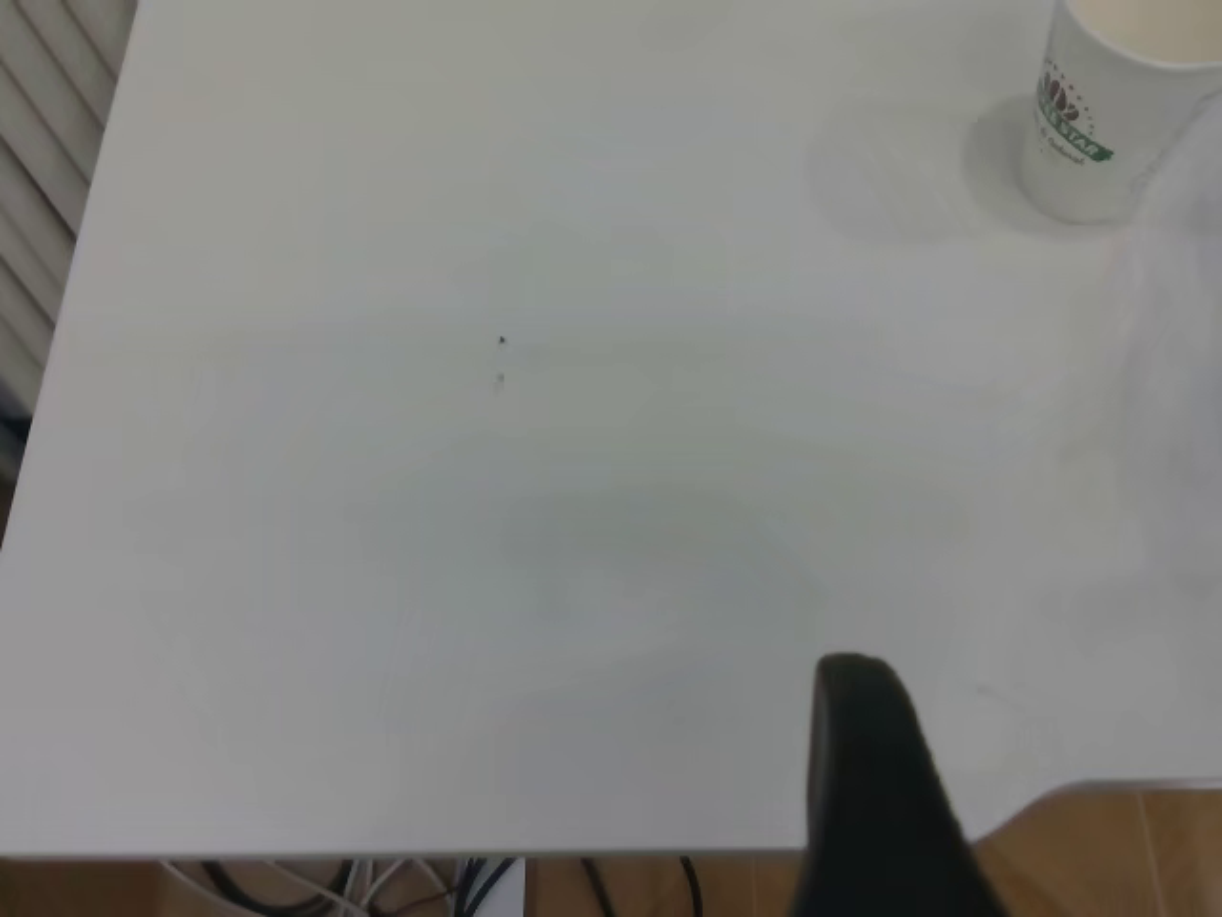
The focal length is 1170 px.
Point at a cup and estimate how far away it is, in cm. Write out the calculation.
Pixel: (1114, 106)
Opposite edges: (1037, 92), (1186, 127)
Apparent size = √((1186 − 1037)² + (127 − 92)²) = 153 px
Physical size ≈ 6.3 cm
Depth = focal length × physical size ÷ apparent size = 1170 × 6.3 ÷ 153 = 48.2 cm
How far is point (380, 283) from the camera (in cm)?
57.1
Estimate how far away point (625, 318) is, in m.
0.556
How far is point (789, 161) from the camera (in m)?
0.591
